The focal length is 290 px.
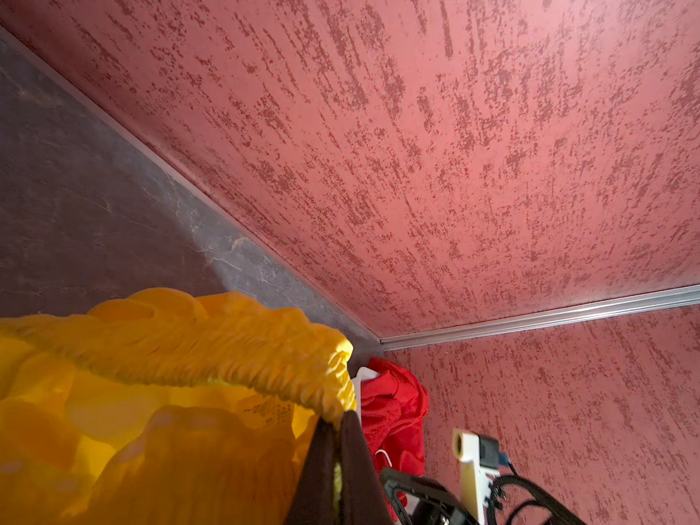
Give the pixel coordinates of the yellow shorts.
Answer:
(102, 432)

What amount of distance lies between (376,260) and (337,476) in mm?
566

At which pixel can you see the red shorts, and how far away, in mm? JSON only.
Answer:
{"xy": [397, 409], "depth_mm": 706}

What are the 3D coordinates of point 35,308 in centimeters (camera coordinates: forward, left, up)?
(24.8, 27.8, -3.8)

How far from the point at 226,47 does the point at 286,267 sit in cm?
37.9

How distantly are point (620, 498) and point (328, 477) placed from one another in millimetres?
966

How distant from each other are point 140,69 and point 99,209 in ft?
0.512

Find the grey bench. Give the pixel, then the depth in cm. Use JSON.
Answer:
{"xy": [34, 190], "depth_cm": 26.5}

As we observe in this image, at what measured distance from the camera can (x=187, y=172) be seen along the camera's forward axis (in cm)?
44.6

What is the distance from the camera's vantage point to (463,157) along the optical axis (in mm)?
419

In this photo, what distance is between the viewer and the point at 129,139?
0.363 meters

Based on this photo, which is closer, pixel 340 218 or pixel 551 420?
pixel 340 218

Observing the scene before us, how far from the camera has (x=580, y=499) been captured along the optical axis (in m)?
0.708

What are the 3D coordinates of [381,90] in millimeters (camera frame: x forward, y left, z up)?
(343, -36, 187)

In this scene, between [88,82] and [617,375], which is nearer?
[88,82]

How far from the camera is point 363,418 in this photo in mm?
655

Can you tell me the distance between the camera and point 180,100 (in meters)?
0.352

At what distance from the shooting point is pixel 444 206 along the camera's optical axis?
50.1 centimetres

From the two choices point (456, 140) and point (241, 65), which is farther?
point (456, 140)

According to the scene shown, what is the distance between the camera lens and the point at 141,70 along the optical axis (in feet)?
1.060
